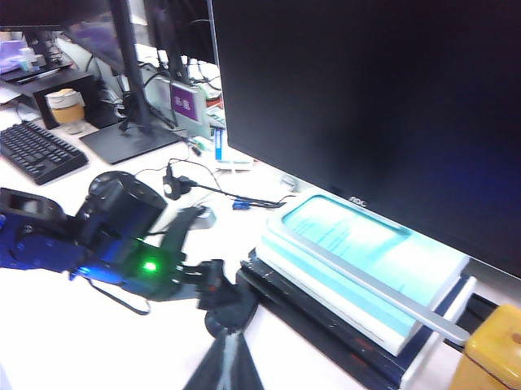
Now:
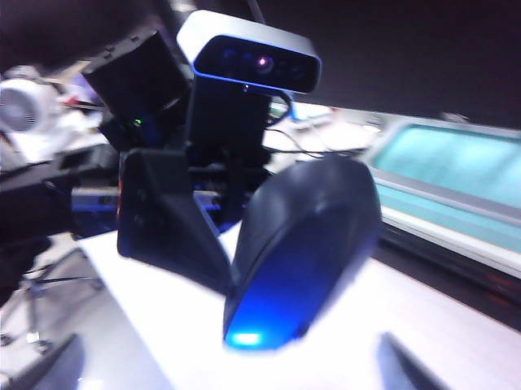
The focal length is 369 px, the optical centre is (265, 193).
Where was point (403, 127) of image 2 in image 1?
[312, 195]
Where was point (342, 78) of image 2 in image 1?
[276, 140]
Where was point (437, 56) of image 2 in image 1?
[357, 149]
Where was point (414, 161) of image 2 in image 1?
[317, 226]
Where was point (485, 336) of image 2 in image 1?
out of view
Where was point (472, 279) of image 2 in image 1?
[343, 341]
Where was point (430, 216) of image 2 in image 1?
[321, 278]
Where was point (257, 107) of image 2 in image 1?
moved
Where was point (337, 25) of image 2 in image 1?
[284, 96]
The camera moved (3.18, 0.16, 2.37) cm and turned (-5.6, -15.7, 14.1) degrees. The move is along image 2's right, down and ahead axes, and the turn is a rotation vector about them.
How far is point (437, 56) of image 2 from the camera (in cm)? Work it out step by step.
Same point in image 1: (357, 149)
Lens distortion: small
Corrected for the turn = (357, 149) rotated by (5.6, 15.7, -14.1) degrees = (457, 67)
Parallax in x = 457 - 437 = 20 px
Pixels from centre = 457 - 265 = 192 px
Depth = (focal length × move right - pixels from centre × move ahead) / parallax = (369 × 3.18 - 192 × 2.37) / 20 = (1173.42 - 455.04) / 20 = 718.38 / 20 = 35.9 cm
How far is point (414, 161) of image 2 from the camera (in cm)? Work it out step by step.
Same point in image 1: (317, 226)
Lens distortion: small
Corrected for the turn = (317, 226) rotated by (5.6, 15.7, -14.1) degrees = (429, 163)
Parallax in x = 429 - 414 = 15 px
Pixels from centre = 429 - 265 = 164 px
Depth = (focal length × move right - pixels from centre × move ahead) / parallax = (369 × 3.18 - 164 × 2.37) / 15 = (1173.42 - 388.68) / 15 = 784.74 / 15 = 52.3 cm
